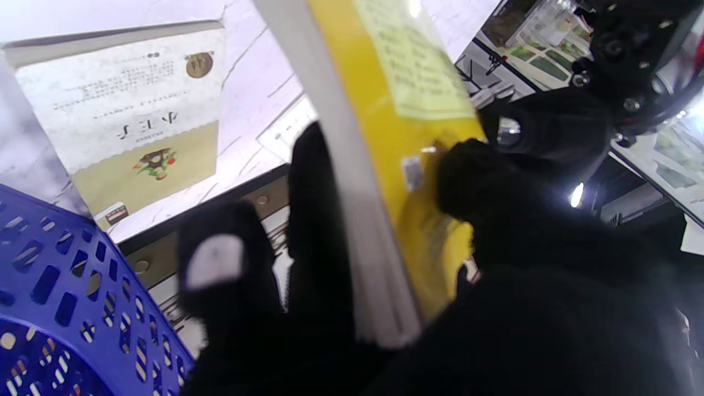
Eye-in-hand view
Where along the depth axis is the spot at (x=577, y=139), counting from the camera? Around 171mm.
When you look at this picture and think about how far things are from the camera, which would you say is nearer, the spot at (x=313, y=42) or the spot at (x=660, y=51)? The spot at (x=313, y=42).
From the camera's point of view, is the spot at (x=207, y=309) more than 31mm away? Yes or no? Yes.
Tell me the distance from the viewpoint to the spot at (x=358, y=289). Around 82mm.
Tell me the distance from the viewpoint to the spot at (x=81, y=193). Around 267mm.
